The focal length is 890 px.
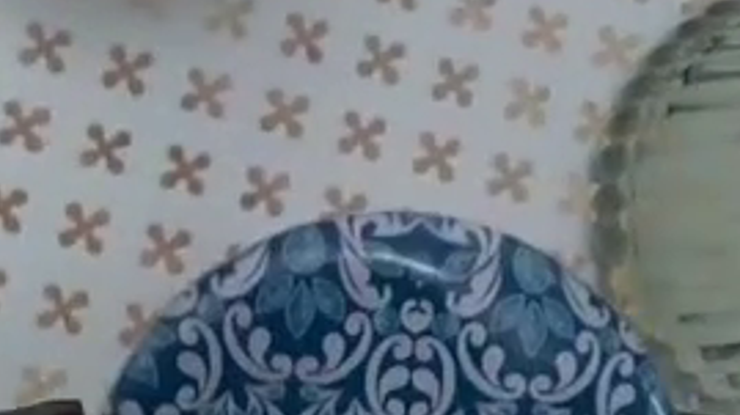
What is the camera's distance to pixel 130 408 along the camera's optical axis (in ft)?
0.283

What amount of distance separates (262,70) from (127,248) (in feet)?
0.103

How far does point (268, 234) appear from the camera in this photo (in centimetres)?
12.5

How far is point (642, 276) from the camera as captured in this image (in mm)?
133

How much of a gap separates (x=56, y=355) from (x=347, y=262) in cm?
5.1

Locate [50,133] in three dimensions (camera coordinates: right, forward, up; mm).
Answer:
(-44, 120, 10)

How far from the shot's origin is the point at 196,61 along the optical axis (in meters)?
0.125

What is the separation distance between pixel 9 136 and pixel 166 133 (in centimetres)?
2.1

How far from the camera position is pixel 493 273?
0.299 feet

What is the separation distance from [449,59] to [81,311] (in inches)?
2.51

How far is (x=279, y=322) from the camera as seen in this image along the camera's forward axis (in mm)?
88

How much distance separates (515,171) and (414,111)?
0.017 m

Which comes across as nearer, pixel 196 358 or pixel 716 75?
pixel 196 358

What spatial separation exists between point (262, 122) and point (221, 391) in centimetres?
5.0

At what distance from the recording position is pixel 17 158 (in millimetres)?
118

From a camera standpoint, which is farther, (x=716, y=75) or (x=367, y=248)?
(x=716, y=75)

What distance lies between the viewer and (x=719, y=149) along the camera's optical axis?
0.132 metres

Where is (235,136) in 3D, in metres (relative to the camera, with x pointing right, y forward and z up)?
(-0.019, 0.125, 0.010)

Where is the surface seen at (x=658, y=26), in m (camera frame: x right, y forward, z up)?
(0.043, 0.141, 0.027)

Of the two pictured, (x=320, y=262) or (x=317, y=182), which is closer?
(x=320, y=262)

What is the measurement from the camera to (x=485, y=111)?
0.440ft
